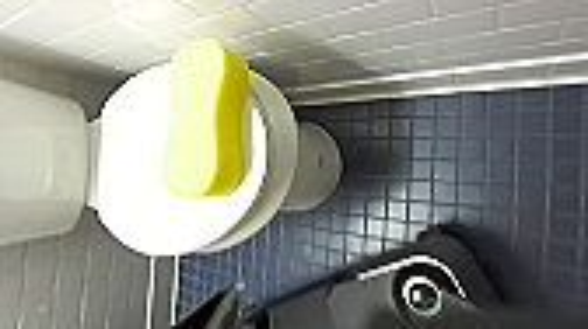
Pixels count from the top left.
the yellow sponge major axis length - 22.6 cm
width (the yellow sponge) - 9.9 cm
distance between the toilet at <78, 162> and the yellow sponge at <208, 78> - 46.6 cm
